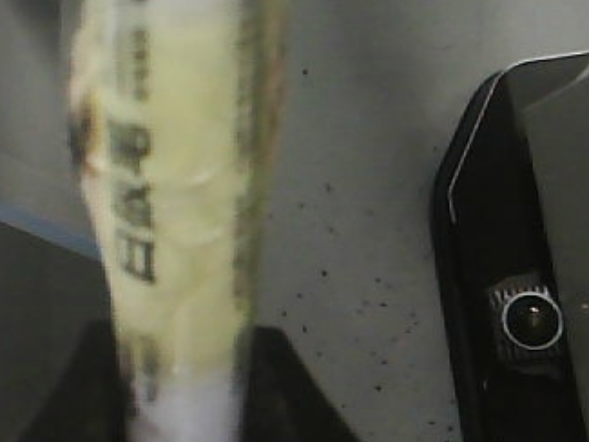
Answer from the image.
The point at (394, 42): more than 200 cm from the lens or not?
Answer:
no
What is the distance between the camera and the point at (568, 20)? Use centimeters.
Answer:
about 103.7 cm
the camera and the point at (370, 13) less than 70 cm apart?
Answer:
no
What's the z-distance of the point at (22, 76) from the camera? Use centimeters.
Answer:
about 39.3 cm
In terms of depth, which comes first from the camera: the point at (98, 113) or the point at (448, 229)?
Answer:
the point at (98, 113)
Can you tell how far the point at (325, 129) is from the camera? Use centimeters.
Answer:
about 103.8 cm
